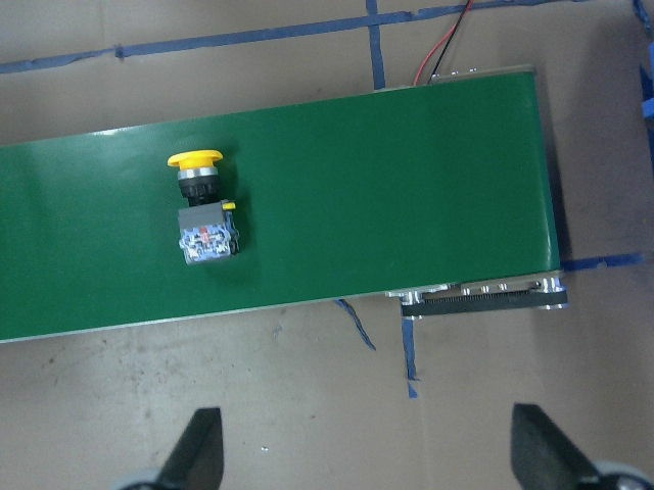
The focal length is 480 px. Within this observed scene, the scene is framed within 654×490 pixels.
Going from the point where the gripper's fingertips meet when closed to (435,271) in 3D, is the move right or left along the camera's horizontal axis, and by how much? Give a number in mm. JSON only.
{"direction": "right", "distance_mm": 69}

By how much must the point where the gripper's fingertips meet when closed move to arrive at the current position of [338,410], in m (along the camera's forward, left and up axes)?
(0.274, 0.003, -0.094)

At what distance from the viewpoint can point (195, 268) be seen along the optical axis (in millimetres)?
366

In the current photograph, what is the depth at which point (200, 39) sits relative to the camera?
1.432 ft

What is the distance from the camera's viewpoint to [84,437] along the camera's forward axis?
1.447 ft

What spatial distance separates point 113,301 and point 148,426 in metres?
0.14

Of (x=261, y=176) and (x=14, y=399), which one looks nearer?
(x=261, y=176)

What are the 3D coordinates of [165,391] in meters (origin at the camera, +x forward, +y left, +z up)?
(0.439, 0.152, -0.135)

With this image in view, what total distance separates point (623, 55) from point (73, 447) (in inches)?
24.39

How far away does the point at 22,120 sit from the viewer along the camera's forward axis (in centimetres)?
44.1

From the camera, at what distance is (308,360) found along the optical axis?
0.43 meters

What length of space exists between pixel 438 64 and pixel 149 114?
0.880ft

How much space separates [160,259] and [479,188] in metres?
0.25

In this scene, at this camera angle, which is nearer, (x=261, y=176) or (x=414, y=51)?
(x=261, y=176)

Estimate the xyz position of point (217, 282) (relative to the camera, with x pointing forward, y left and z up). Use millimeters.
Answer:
(365, 86, -29)

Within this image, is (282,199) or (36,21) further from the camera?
(36,21)

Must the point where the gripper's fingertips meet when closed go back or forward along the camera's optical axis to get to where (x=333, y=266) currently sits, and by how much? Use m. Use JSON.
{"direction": "forward", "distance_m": 0.202}

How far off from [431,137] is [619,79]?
206 millimetres

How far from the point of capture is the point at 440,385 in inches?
16.98

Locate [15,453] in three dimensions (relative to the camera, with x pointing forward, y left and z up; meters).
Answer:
(0.443, 0.295, -0.197)

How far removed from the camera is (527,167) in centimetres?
35.8

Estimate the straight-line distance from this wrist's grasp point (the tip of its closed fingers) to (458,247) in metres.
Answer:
0.22

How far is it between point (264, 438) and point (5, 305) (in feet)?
0.80

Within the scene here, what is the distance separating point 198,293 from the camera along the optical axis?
366mm

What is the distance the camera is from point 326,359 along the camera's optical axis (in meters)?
0.43
